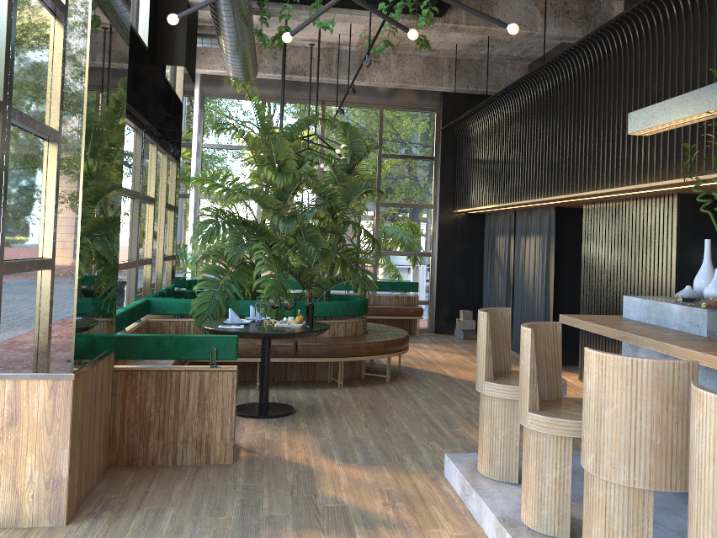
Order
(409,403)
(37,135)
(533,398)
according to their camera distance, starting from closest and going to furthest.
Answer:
(533,398)
(37,135)
(409,403)

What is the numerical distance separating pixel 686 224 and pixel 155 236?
17.2ft

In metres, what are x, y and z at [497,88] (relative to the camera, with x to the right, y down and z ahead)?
(2.23, -2.89, 11.72)

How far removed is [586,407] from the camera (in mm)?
2964

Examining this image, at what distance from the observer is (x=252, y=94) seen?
8.78 meters

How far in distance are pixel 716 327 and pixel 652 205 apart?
310 centimetres

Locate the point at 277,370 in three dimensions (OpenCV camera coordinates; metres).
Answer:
(-0.84, 1.05, 8.04)

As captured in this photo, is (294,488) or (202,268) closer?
(294,488)

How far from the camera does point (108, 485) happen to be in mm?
4696

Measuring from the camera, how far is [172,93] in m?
7.89

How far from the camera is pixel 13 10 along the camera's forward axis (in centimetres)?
391

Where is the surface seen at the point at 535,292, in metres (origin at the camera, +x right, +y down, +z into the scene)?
(2.34, 0.31, 9.76)

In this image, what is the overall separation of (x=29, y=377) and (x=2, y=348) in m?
0.20

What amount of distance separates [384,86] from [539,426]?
29.4ft

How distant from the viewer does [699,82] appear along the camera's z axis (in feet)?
16.9

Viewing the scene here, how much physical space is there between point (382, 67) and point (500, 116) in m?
2.46

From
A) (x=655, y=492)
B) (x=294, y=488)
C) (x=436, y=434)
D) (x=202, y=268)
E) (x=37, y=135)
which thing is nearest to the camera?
(x=37, y=135)

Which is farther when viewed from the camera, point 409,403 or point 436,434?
point 409,403

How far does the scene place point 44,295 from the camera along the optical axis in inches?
157

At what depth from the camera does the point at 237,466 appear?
5.11m

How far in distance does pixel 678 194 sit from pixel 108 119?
4.69 metres

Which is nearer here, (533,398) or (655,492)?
(533,398)

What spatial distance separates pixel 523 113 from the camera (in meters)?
9.02
